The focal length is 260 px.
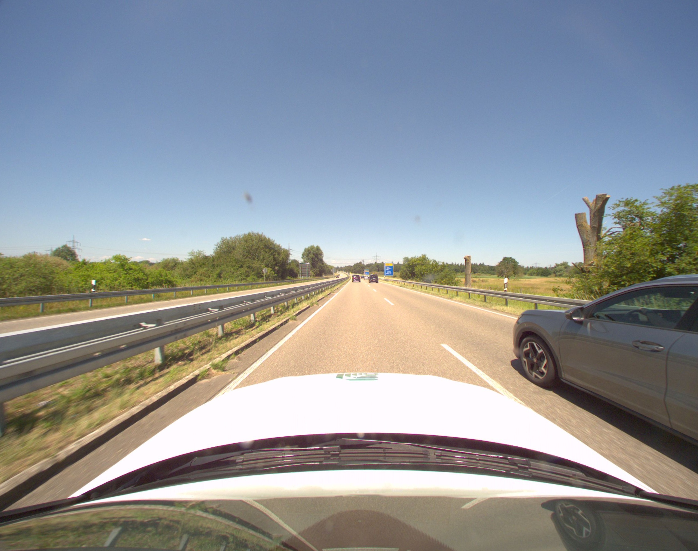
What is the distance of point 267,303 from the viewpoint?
29.4 feet

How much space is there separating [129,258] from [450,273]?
1475 inches

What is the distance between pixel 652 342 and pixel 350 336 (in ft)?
16.9

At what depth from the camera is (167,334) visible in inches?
166

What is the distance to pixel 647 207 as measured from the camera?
12.7 m

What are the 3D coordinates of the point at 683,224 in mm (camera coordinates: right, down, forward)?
(13268, -1951, 10499)

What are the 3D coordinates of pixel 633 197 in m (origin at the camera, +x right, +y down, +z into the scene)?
(13.66, -3.69, 12.77)

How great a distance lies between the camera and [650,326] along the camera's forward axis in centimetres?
220

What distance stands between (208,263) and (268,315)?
44.6 meters

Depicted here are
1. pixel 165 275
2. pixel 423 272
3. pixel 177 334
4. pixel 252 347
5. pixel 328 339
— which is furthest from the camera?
pixel 423 272

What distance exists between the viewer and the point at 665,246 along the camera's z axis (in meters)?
10.5

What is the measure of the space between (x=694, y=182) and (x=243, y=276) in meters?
40.9

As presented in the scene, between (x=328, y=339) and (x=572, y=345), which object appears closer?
(x=572, y=345)

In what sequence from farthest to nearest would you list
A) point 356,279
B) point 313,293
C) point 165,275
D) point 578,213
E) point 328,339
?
point 356,279 > point 165,275 > point 313,293 > point 578,213 > point 328,339

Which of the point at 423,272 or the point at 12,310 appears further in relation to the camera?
the point at 423,272

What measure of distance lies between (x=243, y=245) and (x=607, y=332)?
52129mm

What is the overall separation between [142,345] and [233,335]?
2637 mm

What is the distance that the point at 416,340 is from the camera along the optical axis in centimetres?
609

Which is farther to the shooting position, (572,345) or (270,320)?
(270,320)

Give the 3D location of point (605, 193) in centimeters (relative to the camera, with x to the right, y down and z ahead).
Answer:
(1311, -417, 1362)

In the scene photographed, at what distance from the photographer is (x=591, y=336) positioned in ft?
8.91

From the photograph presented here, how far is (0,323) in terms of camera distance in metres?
8.84

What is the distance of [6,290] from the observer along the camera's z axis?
1245 centimetres
